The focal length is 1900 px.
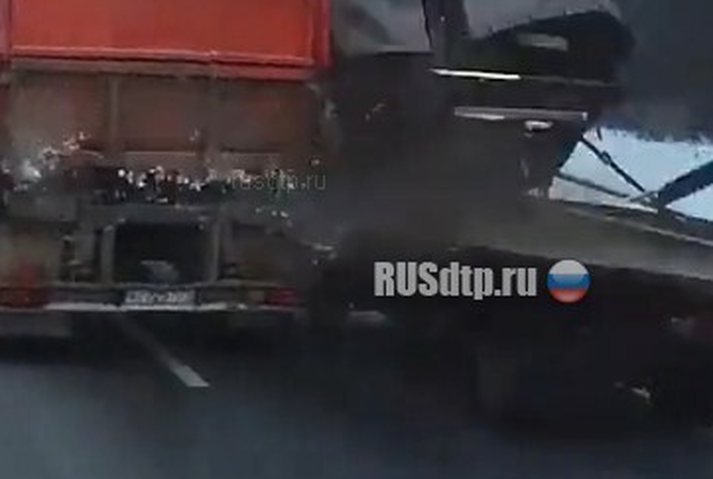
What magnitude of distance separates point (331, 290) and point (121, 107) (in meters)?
2.51

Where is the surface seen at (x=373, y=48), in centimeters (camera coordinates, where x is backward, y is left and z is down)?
(-1358, -12, -137)

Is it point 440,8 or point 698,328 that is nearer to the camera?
point 698,328

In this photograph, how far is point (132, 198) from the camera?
1272 centimetres

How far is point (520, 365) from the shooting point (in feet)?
33.9

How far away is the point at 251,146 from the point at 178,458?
12.9 feet

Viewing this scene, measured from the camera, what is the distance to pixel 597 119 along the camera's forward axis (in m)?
13.3

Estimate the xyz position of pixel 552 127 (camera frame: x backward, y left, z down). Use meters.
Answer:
(-12.83, -1.32, -0.76)

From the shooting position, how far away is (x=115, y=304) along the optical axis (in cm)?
1250

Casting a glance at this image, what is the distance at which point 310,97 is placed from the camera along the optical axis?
13326 millimetres

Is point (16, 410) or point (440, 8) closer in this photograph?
point (16, 410)

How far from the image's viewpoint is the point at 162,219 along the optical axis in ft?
41.4

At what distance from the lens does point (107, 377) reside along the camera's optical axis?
496 inches

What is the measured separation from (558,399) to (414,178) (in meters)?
2.55

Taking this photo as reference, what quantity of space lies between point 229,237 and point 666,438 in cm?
347

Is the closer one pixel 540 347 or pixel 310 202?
pixel 540 347

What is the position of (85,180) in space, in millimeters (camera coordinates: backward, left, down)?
(-12626, 1811, -394)

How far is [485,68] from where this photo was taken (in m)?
13.0

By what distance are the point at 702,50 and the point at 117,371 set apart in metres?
25.1

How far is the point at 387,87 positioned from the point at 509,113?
1.09 metres

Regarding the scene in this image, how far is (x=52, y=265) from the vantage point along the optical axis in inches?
493
